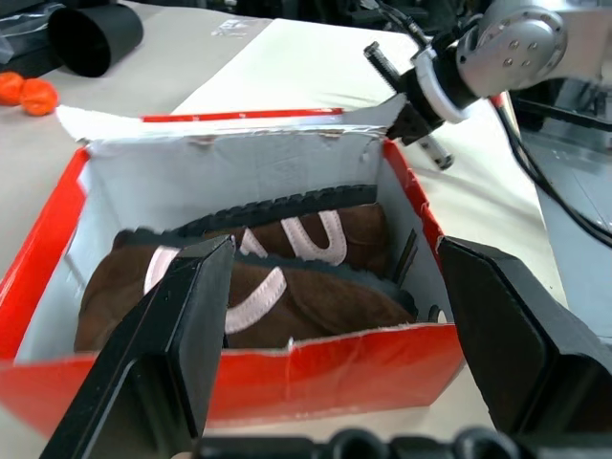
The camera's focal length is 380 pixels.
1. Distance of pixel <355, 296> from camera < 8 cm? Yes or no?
no
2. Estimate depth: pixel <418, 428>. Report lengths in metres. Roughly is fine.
0.19 m
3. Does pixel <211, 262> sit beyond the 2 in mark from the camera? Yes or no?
yes
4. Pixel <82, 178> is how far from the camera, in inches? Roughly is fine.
8 in
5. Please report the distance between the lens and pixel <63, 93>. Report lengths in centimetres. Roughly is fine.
43 cm
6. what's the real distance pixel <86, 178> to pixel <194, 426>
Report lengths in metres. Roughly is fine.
0.19 m
